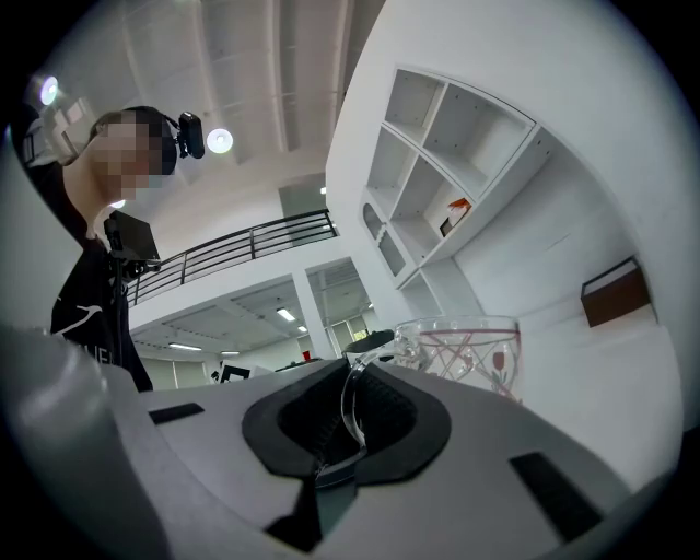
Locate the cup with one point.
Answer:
(465,349)

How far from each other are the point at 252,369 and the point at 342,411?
0.362ft

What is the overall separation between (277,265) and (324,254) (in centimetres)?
78.7

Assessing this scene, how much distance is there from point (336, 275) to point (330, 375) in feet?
10.858

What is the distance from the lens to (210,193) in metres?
3.006

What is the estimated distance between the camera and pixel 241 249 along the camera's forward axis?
276.0cm

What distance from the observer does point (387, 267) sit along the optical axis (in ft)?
3.466

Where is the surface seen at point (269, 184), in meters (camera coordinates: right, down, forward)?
(-2.044, -2.351, 3.521)

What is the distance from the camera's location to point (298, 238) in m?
2.969

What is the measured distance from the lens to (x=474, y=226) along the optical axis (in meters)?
0.553

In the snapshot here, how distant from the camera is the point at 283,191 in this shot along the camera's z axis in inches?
140.32

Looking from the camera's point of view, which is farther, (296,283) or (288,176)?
(288,176)

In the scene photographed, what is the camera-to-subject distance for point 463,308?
0.711 meters

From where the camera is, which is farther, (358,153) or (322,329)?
(322,329)

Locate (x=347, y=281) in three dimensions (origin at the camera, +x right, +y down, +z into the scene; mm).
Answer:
(-112, 66, 3891)

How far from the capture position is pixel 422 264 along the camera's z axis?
744mm

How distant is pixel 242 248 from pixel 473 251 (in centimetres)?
340.4

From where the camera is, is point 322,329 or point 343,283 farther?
point 343,283
